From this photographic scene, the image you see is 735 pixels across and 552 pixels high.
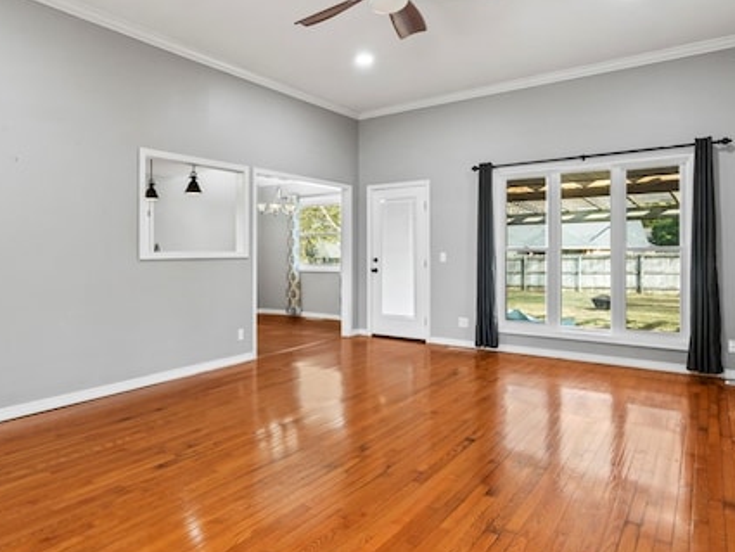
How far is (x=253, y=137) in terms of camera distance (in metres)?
5.61

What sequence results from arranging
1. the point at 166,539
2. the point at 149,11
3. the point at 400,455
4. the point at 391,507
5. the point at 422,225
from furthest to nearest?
the point at 422,225
the point at 149,11
the point at 400,455
the point at 391,507
the point at 166,539

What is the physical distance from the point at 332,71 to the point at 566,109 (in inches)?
106

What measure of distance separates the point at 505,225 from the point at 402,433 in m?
3.67

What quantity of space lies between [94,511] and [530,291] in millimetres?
5253

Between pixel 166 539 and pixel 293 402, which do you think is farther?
pixel 293 402

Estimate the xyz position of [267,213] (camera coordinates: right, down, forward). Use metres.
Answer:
(-2.03, -1.25, 9.96)

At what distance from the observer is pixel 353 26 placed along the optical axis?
443 centimetres

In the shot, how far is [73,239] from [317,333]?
4409 millimetres

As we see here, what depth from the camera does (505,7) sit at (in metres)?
4.23

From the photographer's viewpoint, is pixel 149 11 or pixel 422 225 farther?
pixel 422 225

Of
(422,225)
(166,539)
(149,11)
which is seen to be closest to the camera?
(166,539)

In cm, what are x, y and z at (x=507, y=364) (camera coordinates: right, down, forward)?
(148, 95, 583)

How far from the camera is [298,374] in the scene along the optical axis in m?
5.14

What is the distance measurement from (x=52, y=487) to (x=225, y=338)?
2813mm

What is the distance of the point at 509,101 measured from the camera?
249 inches

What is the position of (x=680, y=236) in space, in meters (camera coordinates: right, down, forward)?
(3.11, -0.42, 5.57)

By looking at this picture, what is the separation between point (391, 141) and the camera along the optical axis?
7.18 meters

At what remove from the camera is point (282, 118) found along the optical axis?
6046mm

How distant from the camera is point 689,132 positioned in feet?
17.9

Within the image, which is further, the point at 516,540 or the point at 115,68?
the point at 115,68

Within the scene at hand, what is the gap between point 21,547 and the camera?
2038mm

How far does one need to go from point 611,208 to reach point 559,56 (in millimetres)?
1717
